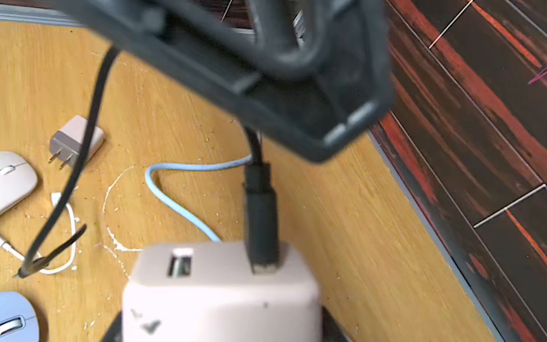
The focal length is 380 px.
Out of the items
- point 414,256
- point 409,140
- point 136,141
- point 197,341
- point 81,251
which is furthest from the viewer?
point 409,140

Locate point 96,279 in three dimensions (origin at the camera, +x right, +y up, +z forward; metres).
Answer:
(-0.168, -0.095, 0.350)

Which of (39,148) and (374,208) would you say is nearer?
(39,148)

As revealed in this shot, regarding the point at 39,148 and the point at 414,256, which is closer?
the point at 39,148

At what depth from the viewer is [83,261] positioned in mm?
352

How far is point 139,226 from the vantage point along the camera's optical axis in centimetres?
39.7

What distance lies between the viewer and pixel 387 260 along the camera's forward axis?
547 mm

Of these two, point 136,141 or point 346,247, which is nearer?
point 136,141

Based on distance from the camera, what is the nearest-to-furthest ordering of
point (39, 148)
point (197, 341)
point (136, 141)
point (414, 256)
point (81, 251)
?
point (197, 341)
point (81, 251)
point (39, 148)
point (136, 141)
point (414, 256)

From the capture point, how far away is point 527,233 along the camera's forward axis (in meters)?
0.548

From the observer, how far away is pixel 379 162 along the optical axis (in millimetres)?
654

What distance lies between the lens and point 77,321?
32.7 cm

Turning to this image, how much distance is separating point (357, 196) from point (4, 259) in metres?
0.451

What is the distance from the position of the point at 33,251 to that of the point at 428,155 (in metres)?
0.558

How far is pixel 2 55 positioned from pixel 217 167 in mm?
304

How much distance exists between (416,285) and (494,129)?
0.716 feet

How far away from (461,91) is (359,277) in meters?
0.287

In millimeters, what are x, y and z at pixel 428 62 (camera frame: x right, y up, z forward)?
(233, 160, 613)

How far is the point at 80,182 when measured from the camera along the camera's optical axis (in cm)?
38.7

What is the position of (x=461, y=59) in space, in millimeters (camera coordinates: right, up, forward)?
(261, 152, 573)

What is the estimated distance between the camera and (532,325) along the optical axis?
564 mm

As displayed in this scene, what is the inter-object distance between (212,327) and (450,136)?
0.595 metres

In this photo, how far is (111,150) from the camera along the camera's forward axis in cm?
42.5
